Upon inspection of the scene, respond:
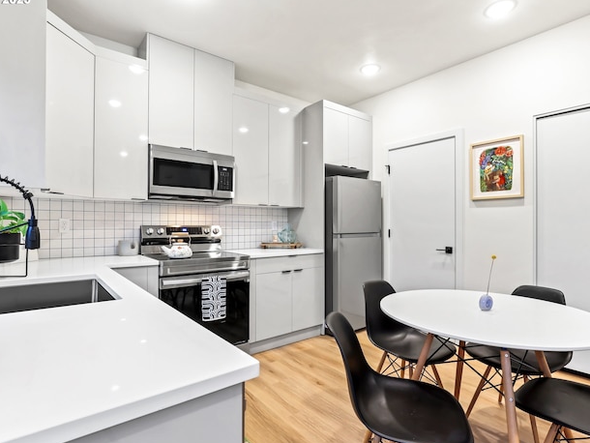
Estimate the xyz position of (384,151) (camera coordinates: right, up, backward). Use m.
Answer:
(1.04, 0.81, -3.88)

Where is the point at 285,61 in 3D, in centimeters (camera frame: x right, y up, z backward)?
(-9, 153, -319)

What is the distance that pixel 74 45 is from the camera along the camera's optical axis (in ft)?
7.55

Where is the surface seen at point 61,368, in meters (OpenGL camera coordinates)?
(-0.46, -0.29, -0.66)

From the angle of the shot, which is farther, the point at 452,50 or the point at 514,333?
the point at 452,50

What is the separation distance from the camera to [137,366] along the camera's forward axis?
0.66 m

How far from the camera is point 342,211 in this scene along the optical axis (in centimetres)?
349

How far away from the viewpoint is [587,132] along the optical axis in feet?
8.10

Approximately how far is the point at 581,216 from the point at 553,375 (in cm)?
125

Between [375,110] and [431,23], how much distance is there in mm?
1440

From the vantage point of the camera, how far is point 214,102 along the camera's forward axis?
3063 millimetres

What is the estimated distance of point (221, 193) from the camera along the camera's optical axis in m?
3.08

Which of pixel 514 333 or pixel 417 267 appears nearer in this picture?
pixel 514 333

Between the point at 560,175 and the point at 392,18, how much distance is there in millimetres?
1775

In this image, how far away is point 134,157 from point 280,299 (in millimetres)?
1777

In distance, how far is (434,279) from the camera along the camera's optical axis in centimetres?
336

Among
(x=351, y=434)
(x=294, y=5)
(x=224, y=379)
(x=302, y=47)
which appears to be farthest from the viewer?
(x=302, y=47)

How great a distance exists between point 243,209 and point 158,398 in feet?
10.3

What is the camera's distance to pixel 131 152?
2654mm

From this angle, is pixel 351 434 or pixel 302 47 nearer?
pixel 351 434

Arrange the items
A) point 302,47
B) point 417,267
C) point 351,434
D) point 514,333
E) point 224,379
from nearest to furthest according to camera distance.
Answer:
point 224,379 → point 514,333 → point 351,434 → point 302,47 → point 417,267

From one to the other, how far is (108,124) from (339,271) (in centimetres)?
244

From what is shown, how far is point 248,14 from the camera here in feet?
8.11
